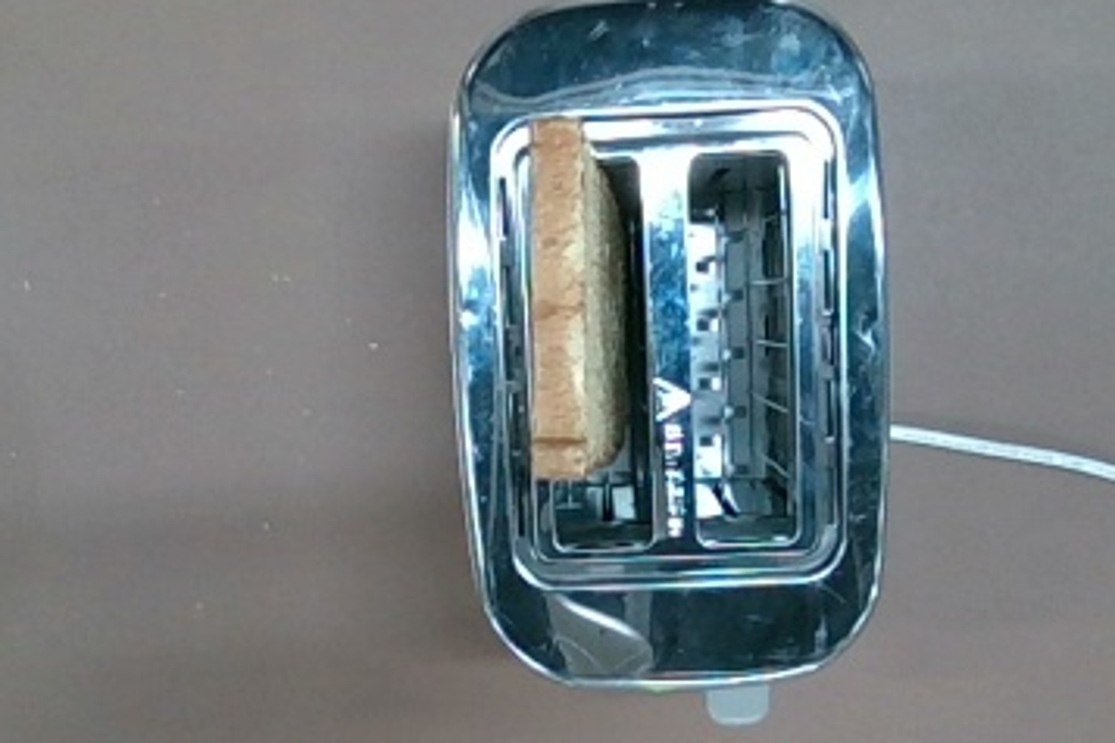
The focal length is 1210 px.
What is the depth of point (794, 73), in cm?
41.3
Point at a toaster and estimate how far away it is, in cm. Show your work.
Pixel: (710, 560)
Edge pixels: (457, 368), (885, 348)
Size in pixels = sqrt((885 - 457)**2 + (368 - 348)**2) = 428 px
Physical size ~ 15.1 cm
Depth = focal length * physical size / size in pixels = 1210 * 15.1 / 428 = 42.7 cm
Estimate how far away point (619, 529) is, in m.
0.45
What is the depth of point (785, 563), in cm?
43.5
